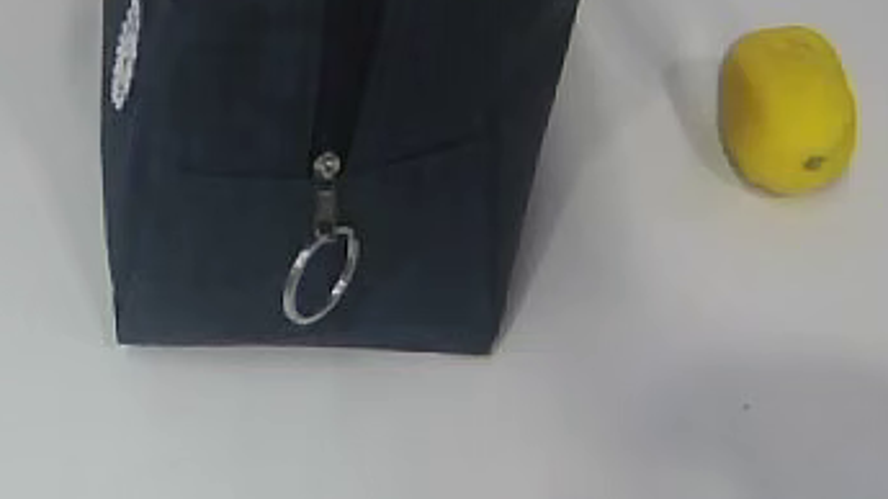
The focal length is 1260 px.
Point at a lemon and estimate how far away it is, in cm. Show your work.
Pixel: (786, 88)
Edge pixels: (787, 27), (787, 194)
Apparent size = 194 − 27 = 167 px
Real size ≈ 6.7 cm
Distance = focal length × real size ÷ apparent size = 1260 × 6.7 ÷ 167 = 50.6 cm
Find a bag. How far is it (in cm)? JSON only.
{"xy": [338, 16], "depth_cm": 31.1}
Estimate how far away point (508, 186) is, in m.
0.386
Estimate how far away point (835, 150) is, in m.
0.464
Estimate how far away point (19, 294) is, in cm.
43.7
